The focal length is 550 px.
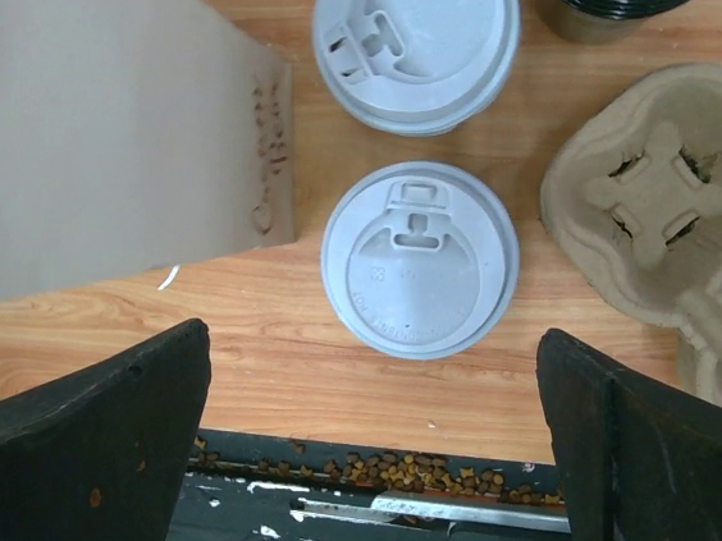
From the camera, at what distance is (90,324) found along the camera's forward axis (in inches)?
15.91

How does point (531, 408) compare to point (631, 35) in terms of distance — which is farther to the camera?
point (531, 408)

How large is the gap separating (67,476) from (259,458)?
0.339m

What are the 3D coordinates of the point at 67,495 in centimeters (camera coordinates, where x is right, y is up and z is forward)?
(-4.6, -3.5, 8.8)

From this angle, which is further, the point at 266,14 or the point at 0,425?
the point at 266,14

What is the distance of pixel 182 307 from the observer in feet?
1.262

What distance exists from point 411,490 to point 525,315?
148 millimetres

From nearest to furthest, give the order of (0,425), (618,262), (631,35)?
(0,425), (618,262), (631,35)

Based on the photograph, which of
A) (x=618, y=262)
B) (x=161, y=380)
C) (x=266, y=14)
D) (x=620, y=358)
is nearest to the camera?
(x=161, y=380)

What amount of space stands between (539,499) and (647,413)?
1.033 feet

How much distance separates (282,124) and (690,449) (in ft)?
0.949

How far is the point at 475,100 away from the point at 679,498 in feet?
0.619

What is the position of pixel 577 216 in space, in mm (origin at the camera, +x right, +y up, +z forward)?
(103, 26, 254)

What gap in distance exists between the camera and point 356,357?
359 mm

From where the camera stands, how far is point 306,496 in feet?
1.251

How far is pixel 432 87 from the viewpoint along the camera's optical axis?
0.224m

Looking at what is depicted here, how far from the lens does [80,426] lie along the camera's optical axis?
0.091m

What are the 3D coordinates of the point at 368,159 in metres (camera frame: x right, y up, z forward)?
(0.005, 0.069, 0.340)

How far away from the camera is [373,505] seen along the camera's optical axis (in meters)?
0.371

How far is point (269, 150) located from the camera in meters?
0.301

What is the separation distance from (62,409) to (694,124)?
0.275m

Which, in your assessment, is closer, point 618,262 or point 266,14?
point 618,262

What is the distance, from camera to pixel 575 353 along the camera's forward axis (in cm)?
11.3
